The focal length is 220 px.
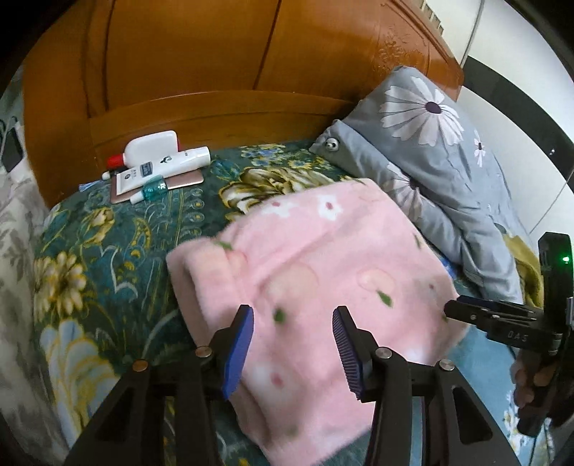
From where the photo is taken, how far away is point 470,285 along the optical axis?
0.32 meters

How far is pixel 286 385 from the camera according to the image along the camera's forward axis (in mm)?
110

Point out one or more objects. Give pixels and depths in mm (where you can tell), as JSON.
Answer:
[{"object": "folded pink fleece garment", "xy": [323, 287], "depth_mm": 163}, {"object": "green floral bedspread", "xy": [108, 251], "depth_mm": 181}, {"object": "wooden headboard", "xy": [215, 72], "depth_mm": 248}, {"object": "pale floral cloth", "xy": [18, 251]}]

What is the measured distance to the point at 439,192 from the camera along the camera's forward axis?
1.087 feet

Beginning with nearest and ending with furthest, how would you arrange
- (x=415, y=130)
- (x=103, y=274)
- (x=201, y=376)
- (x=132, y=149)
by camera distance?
(x=201, y=376), (x=103, y=274), (x=132, y=149), (x=415, y=130)

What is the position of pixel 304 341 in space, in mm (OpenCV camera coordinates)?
(9, 59, 136)

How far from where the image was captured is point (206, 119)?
31.3cm

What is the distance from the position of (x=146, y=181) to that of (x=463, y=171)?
0.56m

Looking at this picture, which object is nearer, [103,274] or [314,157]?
[103,274]

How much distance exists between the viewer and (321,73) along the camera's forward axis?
1.152 ft

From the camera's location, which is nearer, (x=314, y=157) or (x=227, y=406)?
(x=227, y=406)

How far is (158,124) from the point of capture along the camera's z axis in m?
0.26

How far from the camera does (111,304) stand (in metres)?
0.15

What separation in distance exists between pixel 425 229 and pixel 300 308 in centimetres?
33.6

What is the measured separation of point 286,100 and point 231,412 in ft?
1.63

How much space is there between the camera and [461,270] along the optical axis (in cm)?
33.9

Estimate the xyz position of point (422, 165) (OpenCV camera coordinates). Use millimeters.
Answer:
(251, -163, 341)

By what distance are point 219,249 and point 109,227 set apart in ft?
0.61
